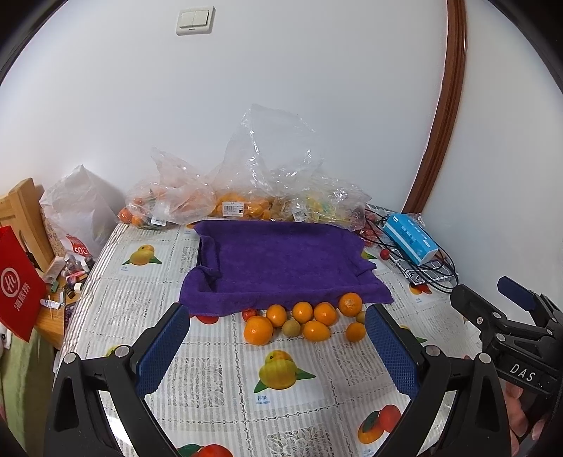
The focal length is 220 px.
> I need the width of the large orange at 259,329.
The span of the large orange at 259,329 from edge to edge is 0.039 meters.
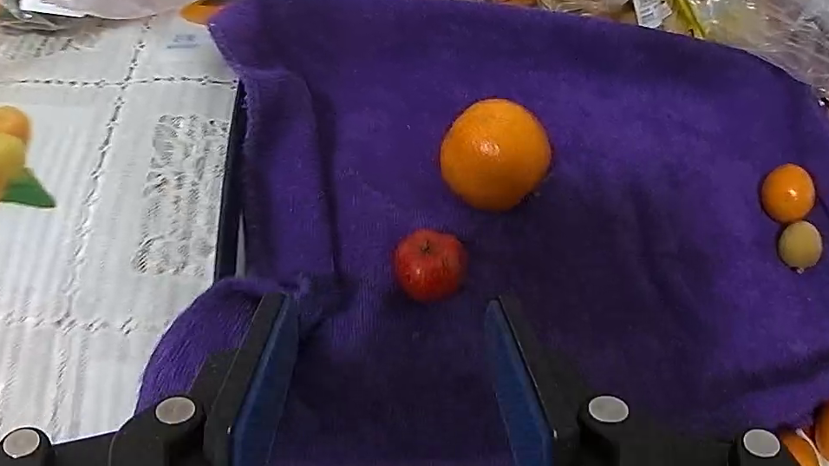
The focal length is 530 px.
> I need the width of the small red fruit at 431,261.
The span of the small red fruit at 431,261 from edge to edge is 0.025 meters.
